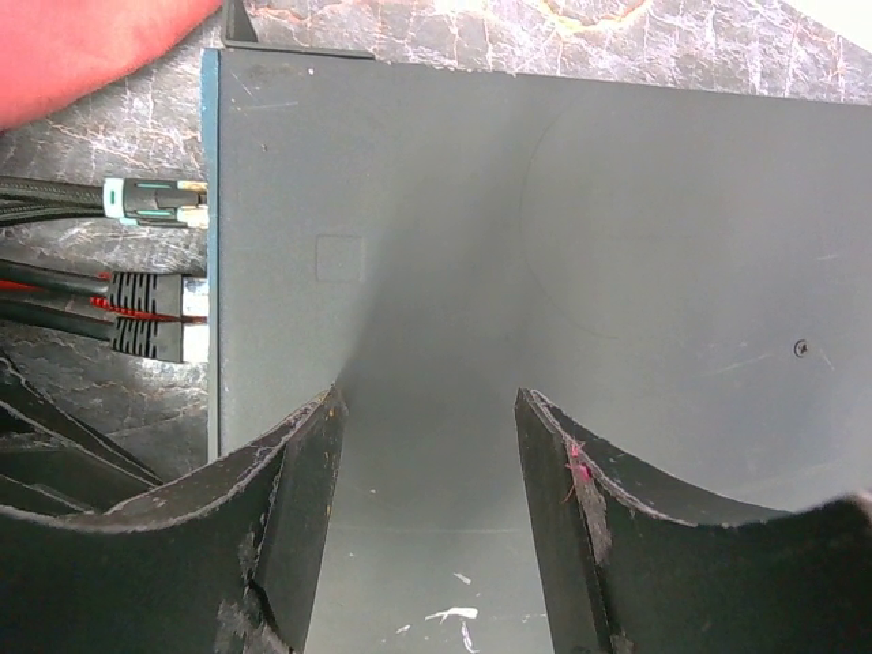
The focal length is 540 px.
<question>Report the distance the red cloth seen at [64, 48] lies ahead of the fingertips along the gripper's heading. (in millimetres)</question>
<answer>About 93mm.</answer>
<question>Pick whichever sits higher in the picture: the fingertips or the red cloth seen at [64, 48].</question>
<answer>The red cloth seen at [64, 48].</answer>
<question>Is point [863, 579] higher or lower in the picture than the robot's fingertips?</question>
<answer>Lower.</answer>
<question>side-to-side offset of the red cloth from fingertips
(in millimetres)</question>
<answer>Left 112mm.</answer>
